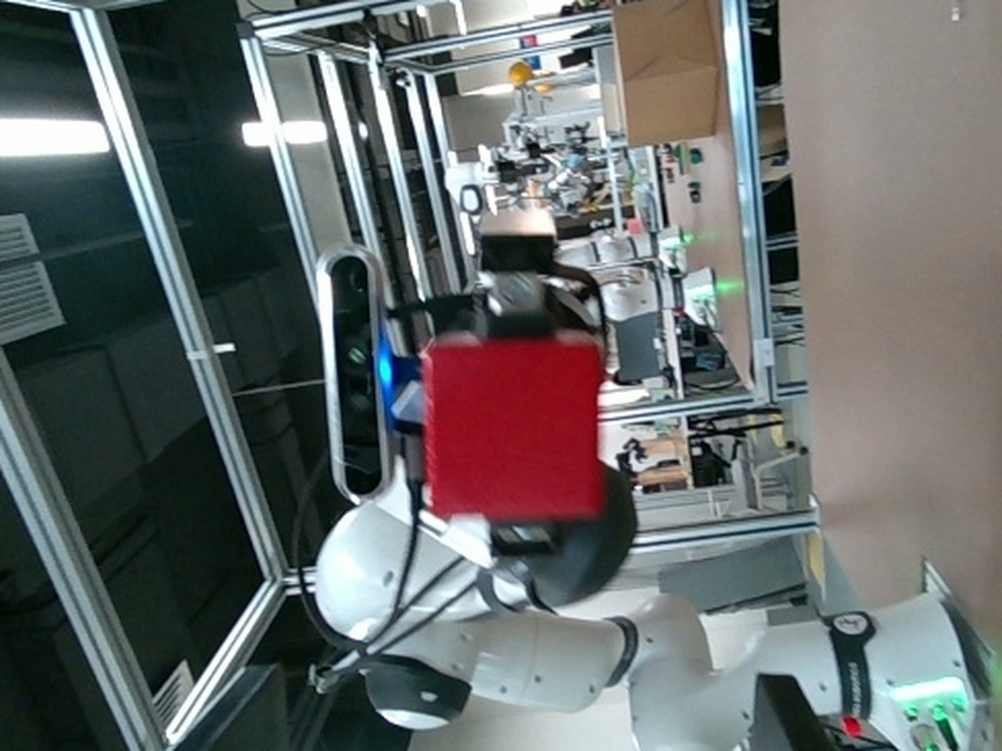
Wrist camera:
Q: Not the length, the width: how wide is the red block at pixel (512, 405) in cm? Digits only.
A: 6.2
